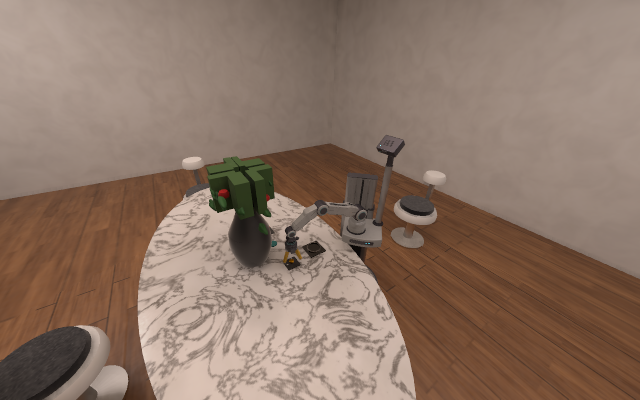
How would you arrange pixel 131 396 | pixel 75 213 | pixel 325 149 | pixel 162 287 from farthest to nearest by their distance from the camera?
pixel 325 149, pixel 75 213, pixel 131 396, pixel 162 287

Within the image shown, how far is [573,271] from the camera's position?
2.70m

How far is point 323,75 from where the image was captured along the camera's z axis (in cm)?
585.1

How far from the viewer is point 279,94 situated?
17.827 feet

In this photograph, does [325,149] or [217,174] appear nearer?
[217,174]

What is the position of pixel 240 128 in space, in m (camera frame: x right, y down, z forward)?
(-1.870, -1.682, 5.275)

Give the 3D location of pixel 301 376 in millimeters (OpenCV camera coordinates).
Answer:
(-87, 832, 1057)

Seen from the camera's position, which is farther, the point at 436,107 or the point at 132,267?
the point at 436,107

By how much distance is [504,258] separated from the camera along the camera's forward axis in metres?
2.85

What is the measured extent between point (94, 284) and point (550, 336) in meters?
4.46

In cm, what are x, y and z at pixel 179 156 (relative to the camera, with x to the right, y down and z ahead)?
(-302.5, -93.6, 482.6)

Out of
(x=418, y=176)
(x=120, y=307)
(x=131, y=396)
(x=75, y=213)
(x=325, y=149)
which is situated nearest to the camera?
(x=131, y=396)

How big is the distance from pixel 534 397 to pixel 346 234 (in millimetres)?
1799

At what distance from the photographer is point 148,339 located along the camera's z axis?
1178 mm

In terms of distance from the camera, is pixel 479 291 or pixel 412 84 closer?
pixel 479 291

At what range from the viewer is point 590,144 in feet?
8.75

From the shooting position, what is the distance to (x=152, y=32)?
12.455ft

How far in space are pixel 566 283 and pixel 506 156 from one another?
180.3cm

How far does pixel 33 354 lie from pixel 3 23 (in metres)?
4.50

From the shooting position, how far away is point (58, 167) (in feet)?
12.72

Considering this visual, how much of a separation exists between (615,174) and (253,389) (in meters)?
4.17

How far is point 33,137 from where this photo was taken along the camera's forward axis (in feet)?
11.72

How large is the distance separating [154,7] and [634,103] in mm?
6528
